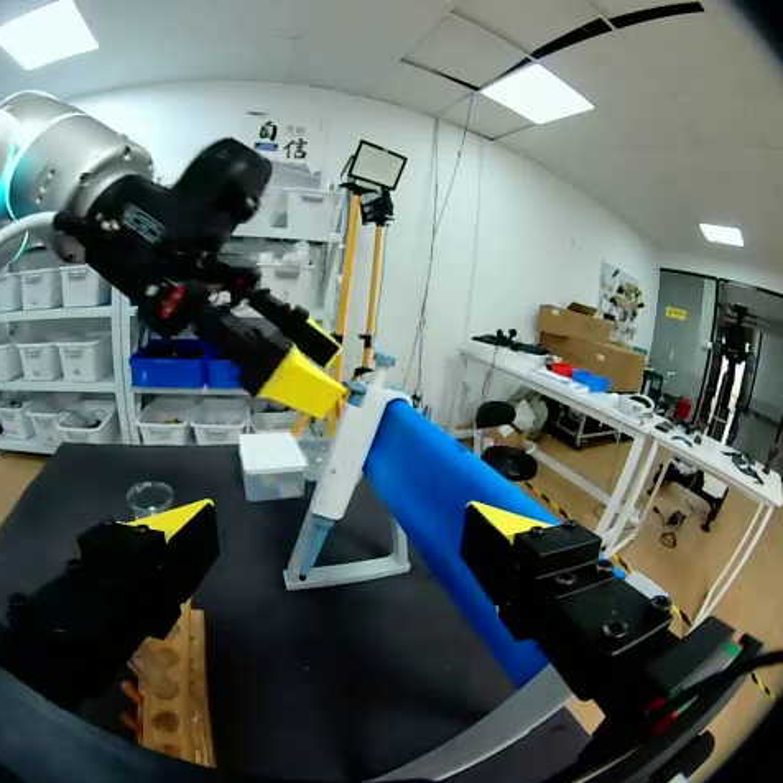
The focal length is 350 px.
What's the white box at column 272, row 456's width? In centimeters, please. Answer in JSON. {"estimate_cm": 10.4}
